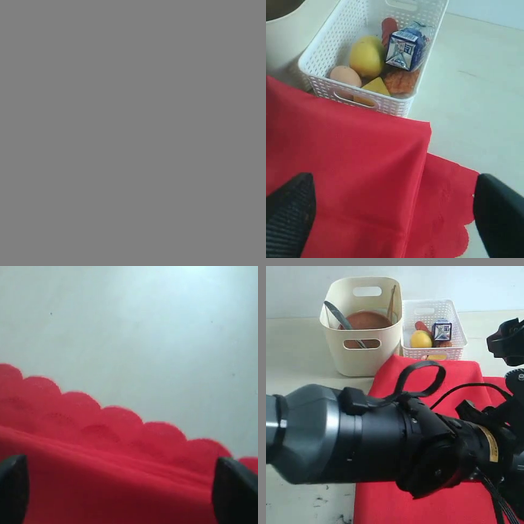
In 3D, how far are the fingertips from the cloth at x=109, y=509?
Options: 104 millimetres | 158 millimetres
Answer: 104 millimetres
